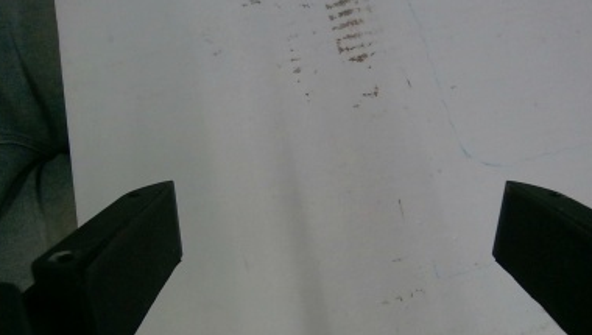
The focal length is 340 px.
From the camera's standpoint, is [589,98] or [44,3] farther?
[44,3]

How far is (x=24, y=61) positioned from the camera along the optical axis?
15.44 inches

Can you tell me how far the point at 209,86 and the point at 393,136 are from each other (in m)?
0.154

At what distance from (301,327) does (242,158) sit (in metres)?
0.132

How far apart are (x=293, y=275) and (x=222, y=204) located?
0.074 metres

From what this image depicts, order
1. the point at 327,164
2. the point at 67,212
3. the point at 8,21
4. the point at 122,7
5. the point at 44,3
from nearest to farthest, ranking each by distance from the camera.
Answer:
the point at 327,164 < the point at 122,7 < the point at 67,212 < the point at 8,21 < the point at 44,3

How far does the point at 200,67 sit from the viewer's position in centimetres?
27.9

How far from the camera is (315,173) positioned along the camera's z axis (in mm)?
263

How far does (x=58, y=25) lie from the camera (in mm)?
282

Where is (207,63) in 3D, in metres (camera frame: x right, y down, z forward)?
(-0.072, -0.085, 0.280)

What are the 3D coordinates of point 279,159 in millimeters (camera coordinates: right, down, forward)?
(-12, -6, 264)

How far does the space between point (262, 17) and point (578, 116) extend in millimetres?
287

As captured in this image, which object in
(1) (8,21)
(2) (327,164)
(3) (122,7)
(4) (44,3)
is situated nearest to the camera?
(2) (327,164)

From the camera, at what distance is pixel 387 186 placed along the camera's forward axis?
0.864ft

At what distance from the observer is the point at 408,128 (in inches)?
10.84

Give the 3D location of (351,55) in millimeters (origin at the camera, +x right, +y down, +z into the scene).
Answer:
(47, -95, 288)

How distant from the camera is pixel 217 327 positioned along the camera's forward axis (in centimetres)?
23.5

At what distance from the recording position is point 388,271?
0.249m

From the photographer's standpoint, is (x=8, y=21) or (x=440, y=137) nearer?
(x=440, y=137)

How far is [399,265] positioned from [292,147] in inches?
4.79

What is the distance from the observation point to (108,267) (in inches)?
2.52

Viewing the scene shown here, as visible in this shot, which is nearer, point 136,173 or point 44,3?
point 136,173

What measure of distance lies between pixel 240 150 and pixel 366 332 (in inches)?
6.44
